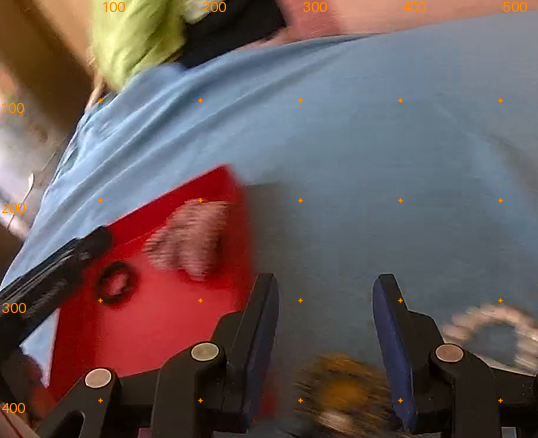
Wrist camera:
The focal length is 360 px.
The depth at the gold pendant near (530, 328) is 6 inches.
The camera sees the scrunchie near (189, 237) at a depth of 12 inches.
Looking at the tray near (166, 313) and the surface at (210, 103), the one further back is the surface at (210, 103).
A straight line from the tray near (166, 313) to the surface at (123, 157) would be 13 inches long.
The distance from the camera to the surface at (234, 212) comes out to 12 inches.
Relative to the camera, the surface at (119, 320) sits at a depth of 13 inches.
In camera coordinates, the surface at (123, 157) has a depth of 22 inches.
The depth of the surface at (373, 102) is 14 inches.
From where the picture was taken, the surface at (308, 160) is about 14 inches away.
